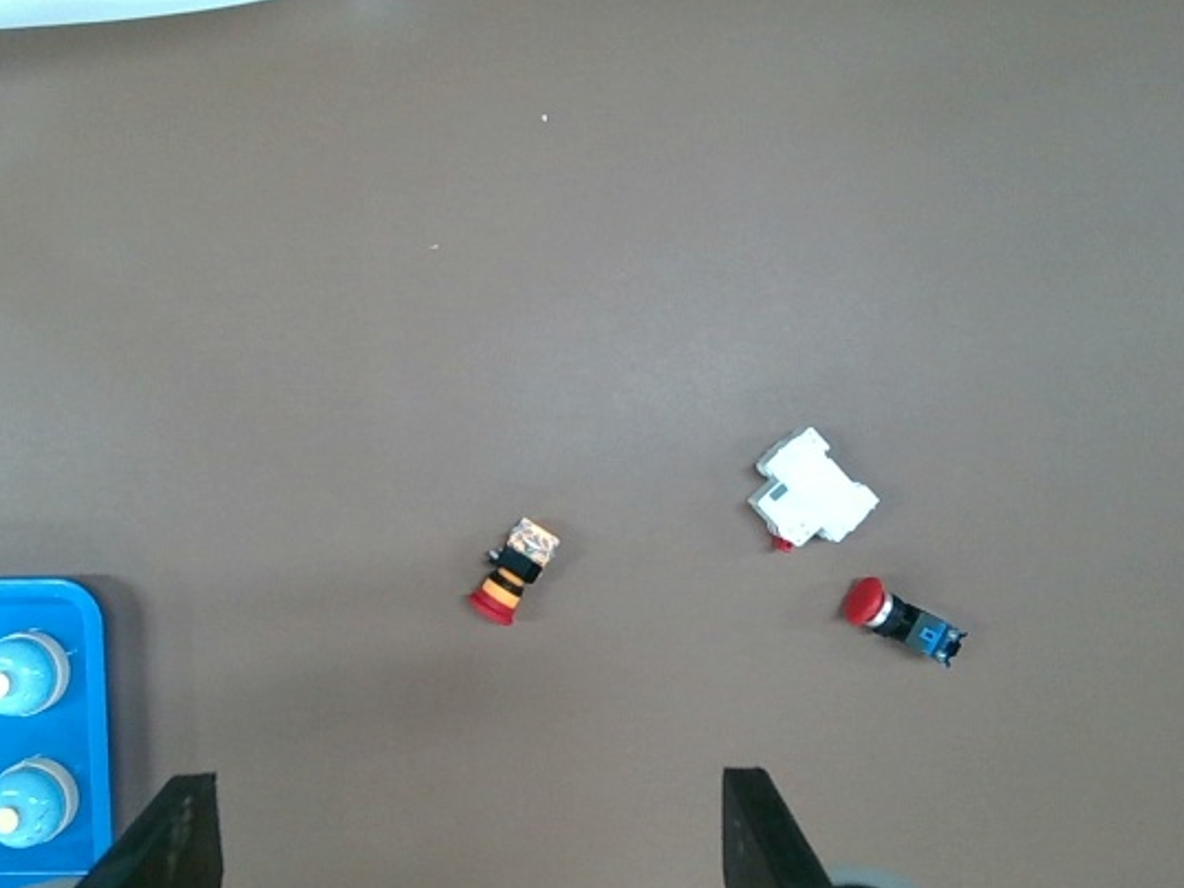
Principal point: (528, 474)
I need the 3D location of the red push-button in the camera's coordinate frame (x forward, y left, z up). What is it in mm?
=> [612, -268, -100]
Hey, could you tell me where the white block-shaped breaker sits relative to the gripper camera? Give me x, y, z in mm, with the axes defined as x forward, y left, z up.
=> [611, -204, -11]
